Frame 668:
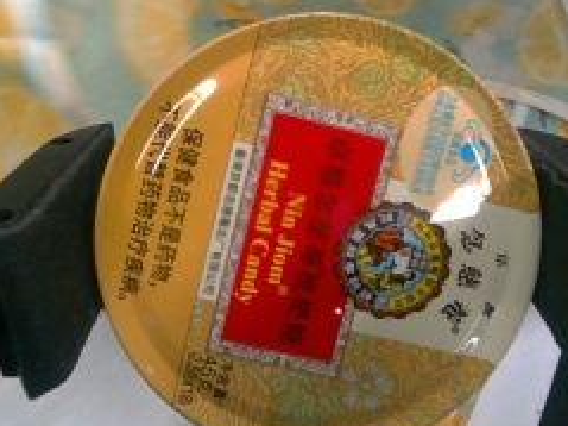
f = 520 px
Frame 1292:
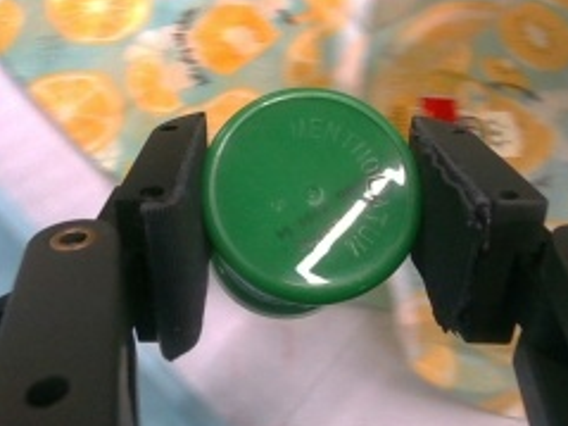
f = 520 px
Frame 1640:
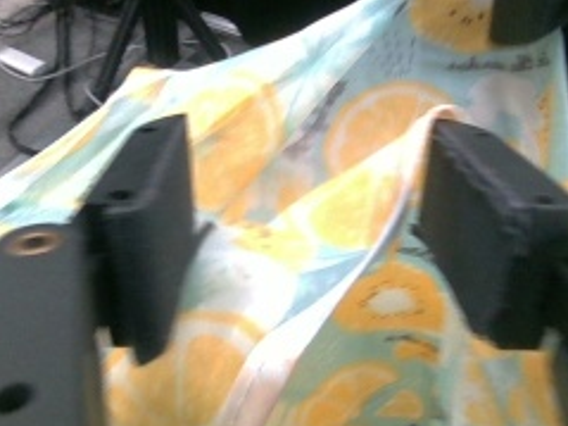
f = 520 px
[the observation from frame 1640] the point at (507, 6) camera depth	16.6 cm
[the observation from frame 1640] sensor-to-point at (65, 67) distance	166.1 cm
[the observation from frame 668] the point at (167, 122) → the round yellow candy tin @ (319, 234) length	2.7 cm
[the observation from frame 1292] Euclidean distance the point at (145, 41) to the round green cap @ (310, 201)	21.2 cm
